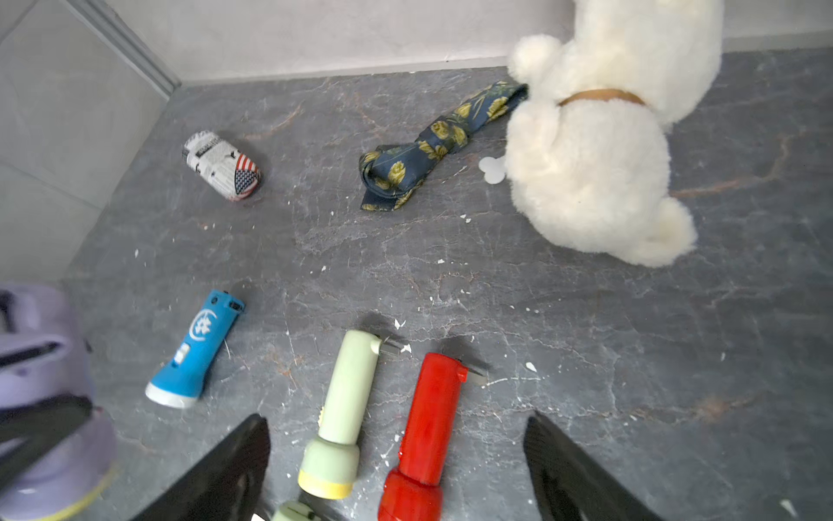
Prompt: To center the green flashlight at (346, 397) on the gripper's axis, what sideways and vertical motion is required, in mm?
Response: 48 mm to the left, 121 mm down.

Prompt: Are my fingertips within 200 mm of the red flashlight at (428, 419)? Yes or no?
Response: Yes.

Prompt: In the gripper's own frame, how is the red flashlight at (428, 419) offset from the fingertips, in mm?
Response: 20 mm to the right, 115 mm down, 88 mm forward.

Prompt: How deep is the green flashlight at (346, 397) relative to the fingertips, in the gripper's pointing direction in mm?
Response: Approximately 112 mm.

